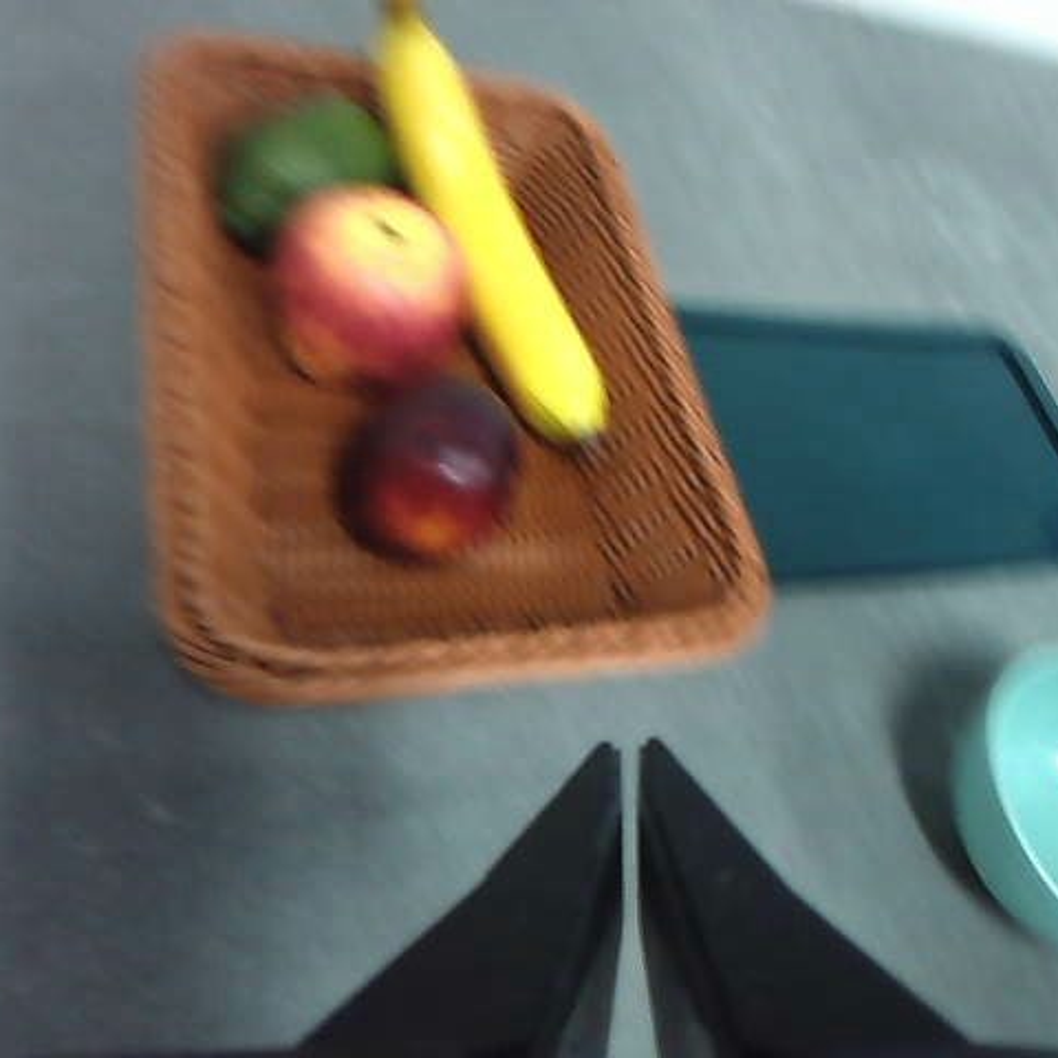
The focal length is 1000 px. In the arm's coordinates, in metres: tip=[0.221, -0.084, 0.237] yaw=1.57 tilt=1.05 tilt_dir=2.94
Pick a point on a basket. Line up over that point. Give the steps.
Basket: pixel (208, 642)
Spot straight below the gripper: below the image
Offset right in the image ≈ -0.071 m
Offset up in the image ≈ 0.091 m
Image right, in the arm's axes = (cos(yaw), sin(yaw)) = (cos(1.57), sin(1.57)) = (0.001, 1.000)
Image up, in the arm's axes = (-sin(yaw), cos(yaw)) = (-1.000, 0.001)
Move = offset right × image right + offset up × image up = -0.071 × (0.001, 1.000) + 0.091 × (-1.000, 0.001) = (-0.091, -0.071) m
Target = tip + move = (0.221, -0.084) + (-0.091, -0.071) = (0.130, -0.155) m
Distance to move = √((-0.091)² + (-0.071)²) = 0.115 m
Lined up to begin with (within 0.02 m)? 0.115 ≥ 0.02, so no
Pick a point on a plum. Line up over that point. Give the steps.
Plum: pixel (433, 470)
Spot straight below the gripper: below the image
Offset right in the image ≈ -0.019 m
Offset up in the image ≈ 0.163 m
Image right, in the arm's axes = (cos(yaw), sin(yaw)) = (cos(1.57), sin(1.57)) = (0.001, 1.000)
Image up, in the arm's axes = (-sin(yaw), cos(yaw)) = (-1.000, 0.001)
Move = offset right × image right + offset up × image up = -0.019 × (0.001, 1.000) + 0.163 × (-1.000, 0.001) = (-0.163, -0.019) m
Target = tip + move = (0.221, -0.084) + (-0.163, -0.019) = (0.058, -0.103) m
Distance to move = √((-0.163)² + (-0.019)²) = 0.164 m
Lined up to begin with (within 0.02 m)? 0.164 ≥ 0.02, so no
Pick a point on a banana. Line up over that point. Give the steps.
Banana: pixel (486, 232)
Spot straight below the gripper: below the image
Offset right in the image ≈ -0.013 m
Offset up in the image ≈ 0.294 m
Image right, in the arm's axes = (cos(yaw), sin(yaw)) = (cos(1.57), sin(1.57)) = (0.001, 1.000)
Image up, in the arm's axes = (-sin(yaw), cos(yaw)) = (-1.000, 0.001)
Move = offset right × image right + offset up × image up = -0.013 × (0.001, 1.000) + 0.294 × (-1.000, 0.001) = (-0.294, -0.013) m
Target = tip + move = (0.221, -0.084) + (-0.294, -0.013) = (-0.073, -0.097) m
Distance to move = √((-0.294)² + (-0.013)²) = 0.294 m
Lined up to begin with (within 0.02 m)? 0.294 ≥ 0.02, so no
